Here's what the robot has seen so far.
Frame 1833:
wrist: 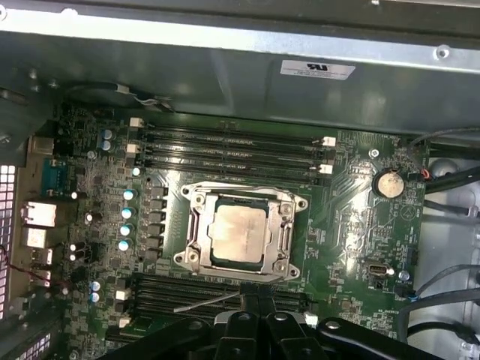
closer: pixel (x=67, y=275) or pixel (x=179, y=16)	pixel (x=179, y=16)
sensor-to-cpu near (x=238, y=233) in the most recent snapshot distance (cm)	23.5
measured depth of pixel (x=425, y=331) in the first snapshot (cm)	24.9
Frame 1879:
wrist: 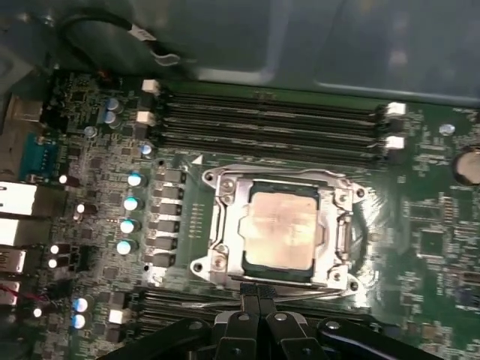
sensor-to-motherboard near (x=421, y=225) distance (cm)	18.2
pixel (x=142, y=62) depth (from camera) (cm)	18.6
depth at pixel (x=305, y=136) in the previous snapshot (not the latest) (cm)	23.8
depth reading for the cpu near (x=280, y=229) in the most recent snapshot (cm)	17.6
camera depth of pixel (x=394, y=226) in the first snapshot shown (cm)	23.8
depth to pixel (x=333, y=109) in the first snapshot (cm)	19.1
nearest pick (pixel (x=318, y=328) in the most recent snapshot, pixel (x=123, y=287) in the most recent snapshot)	pixel (x=318, y=328) in the most recent snapshot
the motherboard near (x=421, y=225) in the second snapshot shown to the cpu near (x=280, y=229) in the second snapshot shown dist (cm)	8.8
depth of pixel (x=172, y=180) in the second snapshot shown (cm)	18.4
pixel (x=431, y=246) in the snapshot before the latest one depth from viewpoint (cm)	25.1
